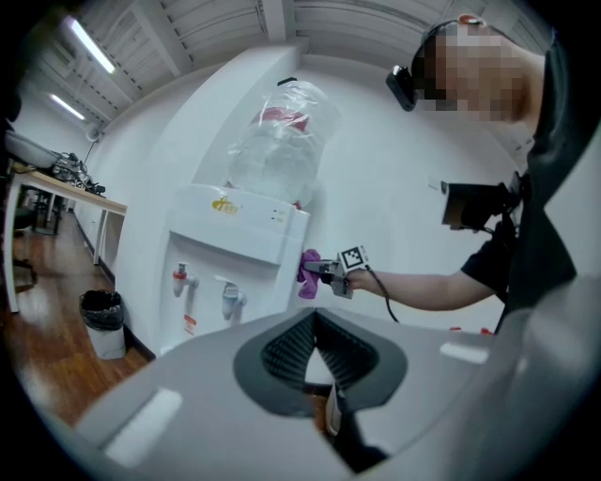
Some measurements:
Along the viewing direction, how far away is the cloth (metres)?
Answer:
0.447 metres
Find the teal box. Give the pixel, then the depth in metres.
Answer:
no teal box in this image
